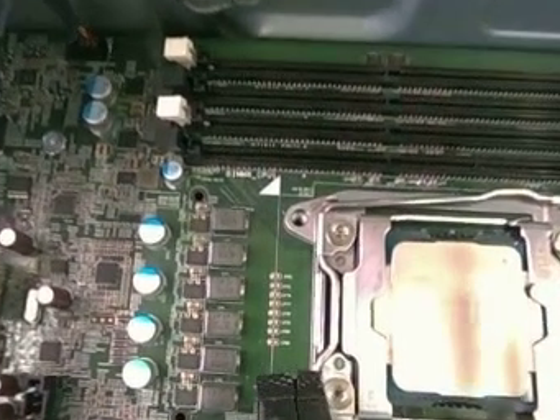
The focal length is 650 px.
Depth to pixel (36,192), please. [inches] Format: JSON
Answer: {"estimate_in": 8.2}
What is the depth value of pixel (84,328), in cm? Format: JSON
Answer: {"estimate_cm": 19.8}
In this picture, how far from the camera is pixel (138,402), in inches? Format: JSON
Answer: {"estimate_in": 7.6}
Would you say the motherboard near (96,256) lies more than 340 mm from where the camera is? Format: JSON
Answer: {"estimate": false}
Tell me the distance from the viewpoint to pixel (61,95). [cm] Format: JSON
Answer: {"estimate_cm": 21.5}
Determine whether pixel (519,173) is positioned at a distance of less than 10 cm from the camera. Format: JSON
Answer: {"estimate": false}
